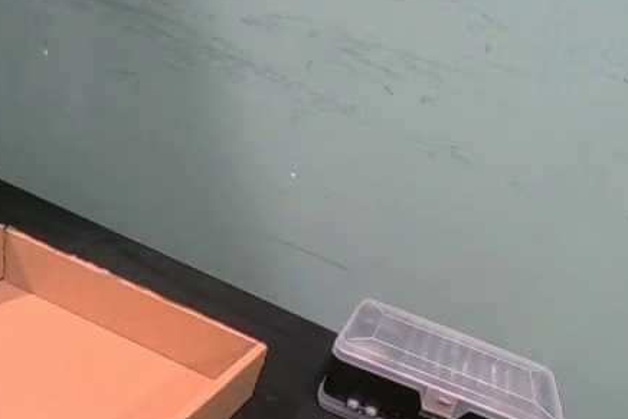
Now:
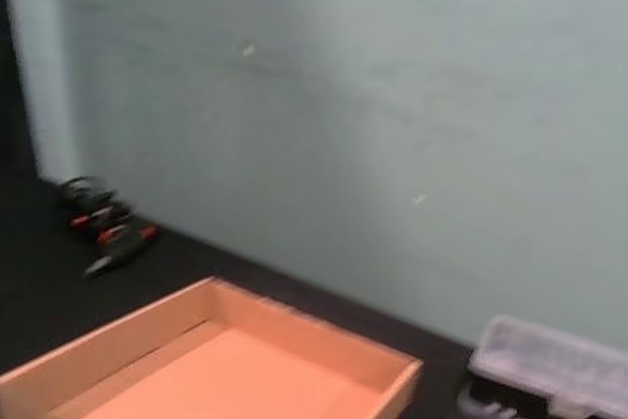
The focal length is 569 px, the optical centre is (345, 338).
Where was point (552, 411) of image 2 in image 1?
[425, 405]
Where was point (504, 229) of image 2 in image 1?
[381, 215]
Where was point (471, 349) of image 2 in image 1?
[335, 333]
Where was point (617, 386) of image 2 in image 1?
[493, 382]
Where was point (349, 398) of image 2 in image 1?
[172, 386]
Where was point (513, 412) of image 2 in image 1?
[374, 411]
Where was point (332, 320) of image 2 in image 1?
[170, 293]
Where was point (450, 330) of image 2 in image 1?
[319, 322]
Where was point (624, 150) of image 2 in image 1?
[507, 139]
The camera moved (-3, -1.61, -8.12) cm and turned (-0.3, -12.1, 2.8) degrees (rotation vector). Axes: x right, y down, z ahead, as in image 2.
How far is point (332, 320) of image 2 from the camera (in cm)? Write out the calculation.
Match in image 1: (170, 293)
Lens distortion: small
Without the rotation = (170, 293) rotated by (0.3, 12.1, -2.8) degrees = (293, 297)
Parallax in x = 293 - 332 = -39 px
Pixels from centre = 293 - 345 = -52 px
Depth = (focal length * move right - pixels from centre * move ahead) / parallax = (569 * (-3) - (-52) * (-8.12)) / (-39) = (-1707 - 422.24) / (-39) = -2129.24 / (-39) = 54.6 cm
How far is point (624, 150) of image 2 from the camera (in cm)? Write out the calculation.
Match in image 1: (507, 139)
Lens distortion: small
Without the rotation = (507, 139) rotated by (0.3, 12.1, -2.8) degrees = (636, 107)
Parallax in y = 107 - 150 = -43 px
Pixels from centre = 107 - 338 = -231 px
Depth = (focal length * move down - pixels from centre * move ahead) / parallax = (569 * (-1.61) - (-231) * (-8.12)) / (-43) = (-916.09 - 1875.72) / (-43) = -2791.81 / (-43) = 64.9 cm
